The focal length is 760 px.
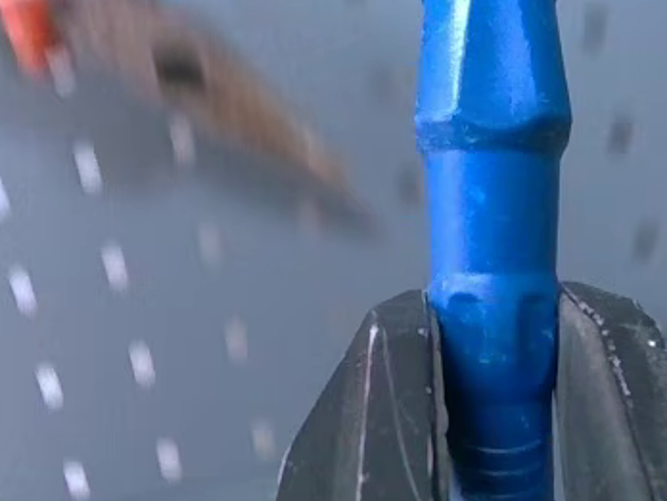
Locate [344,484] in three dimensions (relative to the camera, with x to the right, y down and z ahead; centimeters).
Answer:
(0.1, 2.0, 6.6)

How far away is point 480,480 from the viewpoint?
0.313 feet

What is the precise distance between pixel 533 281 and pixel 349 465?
0.117 ft

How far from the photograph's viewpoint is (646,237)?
188 mm

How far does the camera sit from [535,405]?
0.308 feet

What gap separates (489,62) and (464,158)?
0.012 m

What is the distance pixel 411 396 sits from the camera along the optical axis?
0.241 feet

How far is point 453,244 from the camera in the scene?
9.4 centimetres

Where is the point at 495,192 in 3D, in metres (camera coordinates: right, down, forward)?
(0.020, -0.007, 0.090)

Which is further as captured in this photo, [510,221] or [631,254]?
[631,254]

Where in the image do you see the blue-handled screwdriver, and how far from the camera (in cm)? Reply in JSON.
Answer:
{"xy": [489, 169], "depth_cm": 9.1}

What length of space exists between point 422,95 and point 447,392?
38 mm

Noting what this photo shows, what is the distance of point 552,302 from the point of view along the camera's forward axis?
93 millimetres

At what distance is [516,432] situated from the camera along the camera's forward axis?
94 millimetres

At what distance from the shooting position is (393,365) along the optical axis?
0.078 metres
